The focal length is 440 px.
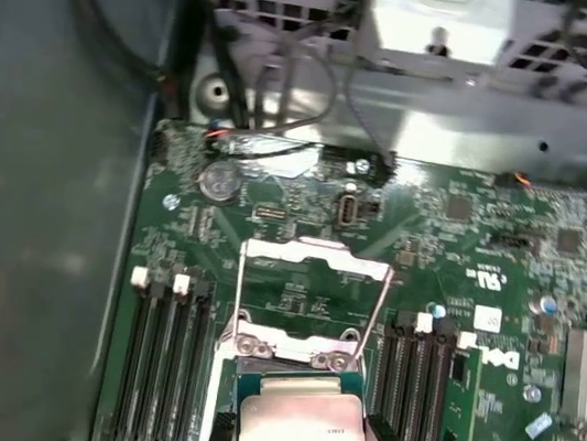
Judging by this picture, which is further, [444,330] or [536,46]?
[536,46]

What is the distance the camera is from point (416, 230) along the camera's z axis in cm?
22.7

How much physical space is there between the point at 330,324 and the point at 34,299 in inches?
5.26

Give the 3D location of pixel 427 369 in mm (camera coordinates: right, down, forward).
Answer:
(65, 73, 212)

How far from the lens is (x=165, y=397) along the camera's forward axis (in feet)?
0.68

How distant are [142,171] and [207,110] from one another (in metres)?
0.05

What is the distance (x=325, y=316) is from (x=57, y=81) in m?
0.15

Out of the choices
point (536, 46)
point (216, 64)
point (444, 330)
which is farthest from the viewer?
point (216, 64)

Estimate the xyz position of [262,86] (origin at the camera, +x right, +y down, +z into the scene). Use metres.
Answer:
(-0.018, -0.076, 0.252)

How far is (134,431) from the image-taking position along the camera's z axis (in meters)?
0.20

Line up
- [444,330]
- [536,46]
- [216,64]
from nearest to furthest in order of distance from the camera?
[444,330], [536,46], [216,64]

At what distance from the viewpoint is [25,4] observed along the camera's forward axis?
0.12m

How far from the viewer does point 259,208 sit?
8.86 inches

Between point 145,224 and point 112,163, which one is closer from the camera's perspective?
point 112,163

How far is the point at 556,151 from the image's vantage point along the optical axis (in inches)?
9.90

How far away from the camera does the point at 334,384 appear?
6.05 inches

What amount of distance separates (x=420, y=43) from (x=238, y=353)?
0.501 ft

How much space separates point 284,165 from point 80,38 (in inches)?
4.42

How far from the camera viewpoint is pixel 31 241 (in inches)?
5.34

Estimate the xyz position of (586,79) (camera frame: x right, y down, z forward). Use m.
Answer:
(0.159, -0.076, 0.248)

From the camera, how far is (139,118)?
213 millimetres

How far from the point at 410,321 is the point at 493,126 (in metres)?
0.12

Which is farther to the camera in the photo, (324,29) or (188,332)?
(324,29)
